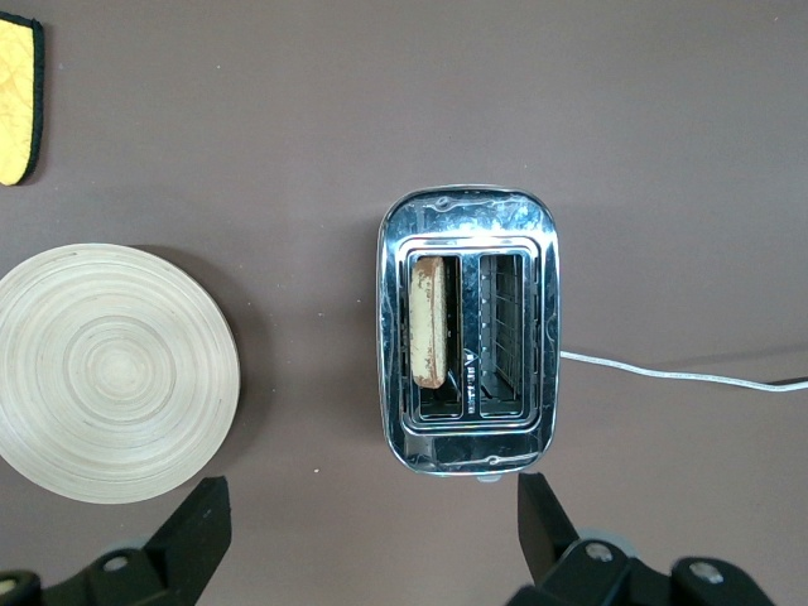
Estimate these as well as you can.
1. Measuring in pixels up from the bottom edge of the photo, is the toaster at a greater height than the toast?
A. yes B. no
B. no
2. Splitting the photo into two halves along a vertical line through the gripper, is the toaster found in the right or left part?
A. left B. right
B. right
